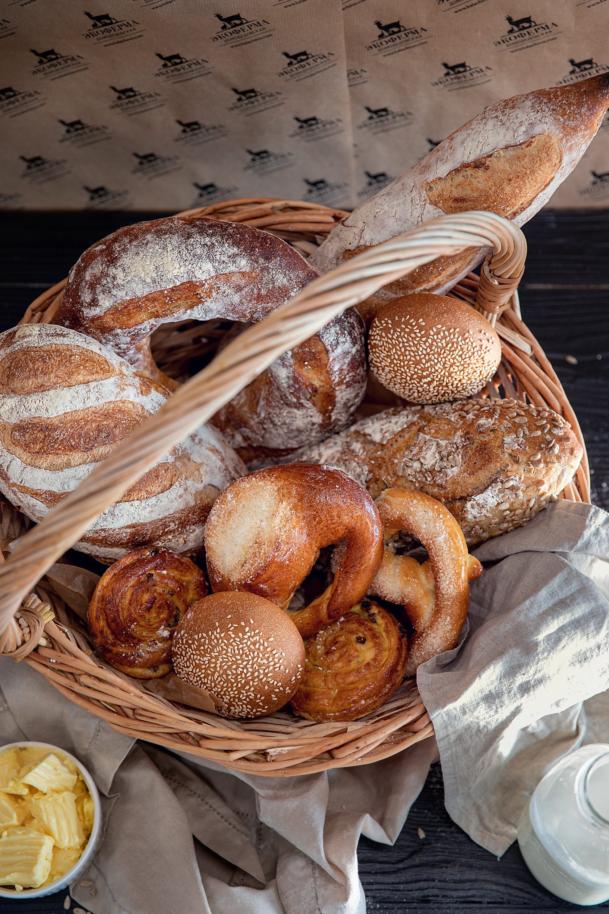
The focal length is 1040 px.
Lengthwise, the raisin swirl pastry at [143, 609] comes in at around 3.5 inches.
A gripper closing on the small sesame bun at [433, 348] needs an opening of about 3.9 inches.
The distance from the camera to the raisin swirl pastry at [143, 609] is 28.4 inches.
